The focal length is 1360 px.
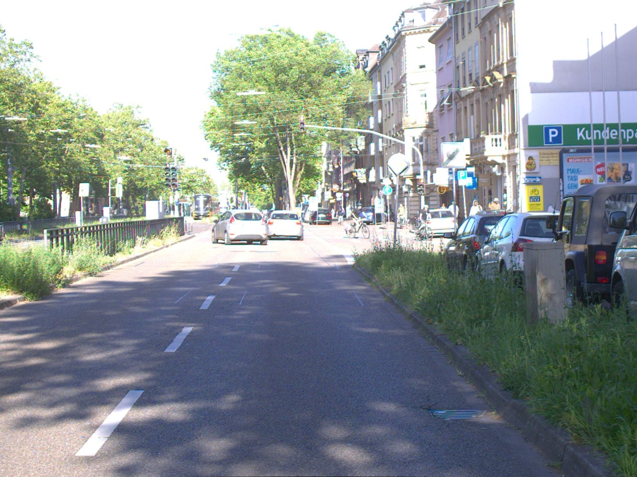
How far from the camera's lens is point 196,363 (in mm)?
13669

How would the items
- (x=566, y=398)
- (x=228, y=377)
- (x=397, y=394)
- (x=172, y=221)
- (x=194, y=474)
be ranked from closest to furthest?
(x=194, y=474) → (x=566, y=398) → (x=397, y=394) → (x=228, y=377) → (x=172, y=221)

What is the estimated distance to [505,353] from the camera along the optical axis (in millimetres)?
12659

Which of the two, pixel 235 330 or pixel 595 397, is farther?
pixel 235 330

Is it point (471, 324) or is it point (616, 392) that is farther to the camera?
point (471, 324)

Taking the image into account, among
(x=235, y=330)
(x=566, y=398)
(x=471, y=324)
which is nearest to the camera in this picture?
(x=566, y=398)

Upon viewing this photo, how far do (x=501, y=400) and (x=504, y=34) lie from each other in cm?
6070

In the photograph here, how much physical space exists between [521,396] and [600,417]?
260cm

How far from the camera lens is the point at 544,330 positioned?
12864mm

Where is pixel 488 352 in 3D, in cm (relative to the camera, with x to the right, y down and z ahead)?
(164, 110, 1324)

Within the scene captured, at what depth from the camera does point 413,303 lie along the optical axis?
69.0ft

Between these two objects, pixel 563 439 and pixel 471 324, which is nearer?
pixel 563 439

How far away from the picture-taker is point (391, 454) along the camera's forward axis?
8741 millimetres

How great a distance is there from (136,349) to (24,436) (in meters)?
5.63

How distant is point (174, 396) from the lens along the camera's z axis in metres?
11.3

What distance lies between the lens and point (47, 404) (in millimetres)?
10664

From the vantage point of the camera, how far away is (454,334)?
604 inches

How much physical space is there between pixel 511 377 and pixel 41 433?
151 inches

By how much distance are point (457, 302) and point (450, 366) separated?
9.87ft

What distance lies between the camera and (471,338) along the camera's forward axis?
46.9 feet

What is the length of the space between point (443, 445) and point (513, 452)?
466 millimetres

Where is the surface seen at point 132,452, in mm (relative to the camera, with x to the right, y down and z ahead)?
(-1186, 1364, 8711)

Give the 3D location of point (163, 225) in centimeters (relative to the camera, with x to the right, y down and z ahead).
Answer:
(-566, -47, 4963)
